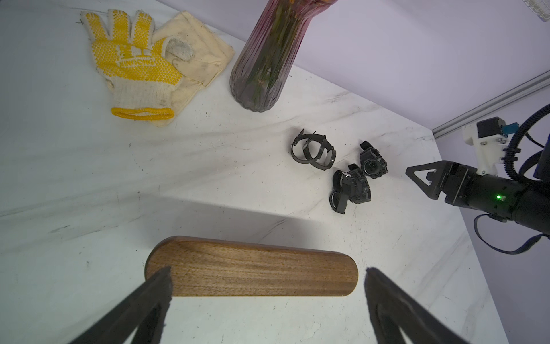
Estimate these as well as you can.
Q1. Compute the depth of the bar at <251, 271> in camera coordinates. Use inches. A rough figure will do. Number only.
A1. 8

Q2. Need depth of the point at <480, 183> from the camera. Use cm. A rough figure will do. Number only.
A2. 31

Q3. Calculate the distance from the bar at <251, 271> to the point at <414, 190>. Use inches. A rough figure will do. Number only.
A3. 22

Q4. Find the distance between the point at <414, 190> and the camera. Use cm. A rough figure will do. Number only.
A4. 55

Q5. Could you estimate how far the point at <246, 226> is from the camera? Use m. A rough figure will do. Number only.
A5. 0.31

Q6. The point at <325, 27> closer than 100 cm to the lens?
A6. Yes

